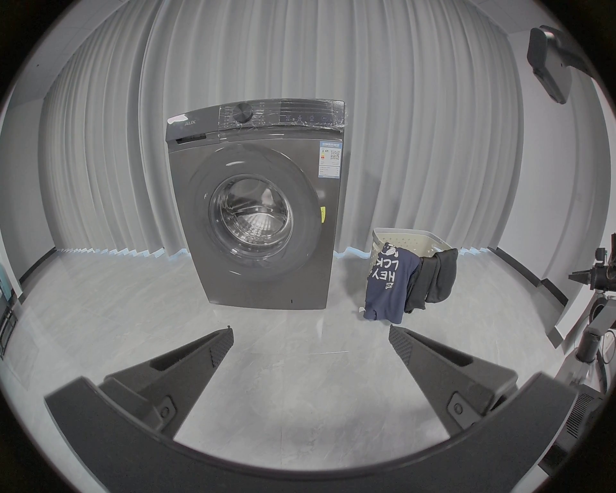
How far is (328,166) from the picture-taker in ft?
1.56

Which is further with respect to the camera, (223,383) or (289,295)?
(289,295)

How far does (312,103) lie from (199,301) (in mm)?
1012

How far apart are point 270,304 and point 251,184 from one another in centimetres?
53.3

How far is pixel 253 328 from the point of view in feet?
2.23

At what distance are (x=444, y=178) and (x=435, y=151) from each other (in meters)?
0.23

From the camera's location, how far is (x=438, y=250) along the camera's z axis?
741 millimetres

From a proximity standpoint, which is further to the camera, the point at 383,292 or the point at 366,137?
the point at 366,137

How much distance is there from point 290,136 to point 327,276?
0.53m

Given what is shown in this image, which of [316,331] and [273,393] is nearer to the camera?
[273,393]

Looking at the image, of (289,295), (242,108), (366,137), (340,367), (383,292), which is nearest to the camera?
(242,108)

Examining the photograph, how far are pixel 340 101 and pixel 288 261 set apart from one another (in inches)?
21.42

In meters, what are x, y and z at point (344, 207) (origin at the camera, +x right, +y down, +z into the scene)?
(0.244, -0.257, 1.087)

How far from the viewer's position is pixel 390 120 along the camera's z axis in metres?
0.80

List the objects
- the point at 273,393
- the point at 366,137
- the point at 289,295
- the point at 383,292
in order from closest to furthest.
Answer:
the point at 273,393 < the point at 383,292 < the point at 289,295 < the point at 366,137

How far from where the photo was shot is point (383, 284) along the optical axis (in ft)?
2.08

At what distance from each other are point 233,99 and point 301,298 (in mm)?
1175

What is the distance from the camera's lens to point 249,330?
670 mm

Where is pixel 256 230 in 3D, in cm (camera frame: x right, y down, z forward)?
(-20.1, -6.2, 64.2)

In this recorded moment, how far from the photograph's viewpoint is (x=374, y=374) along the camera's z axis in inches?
19.76

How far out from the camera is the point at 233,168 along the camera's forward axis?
0.48 metres

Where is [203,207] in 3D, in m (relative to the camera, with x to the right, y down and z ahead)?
(-0.372, -0.138, 0.532)

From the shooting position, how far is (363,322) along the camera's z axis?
2.372 ft
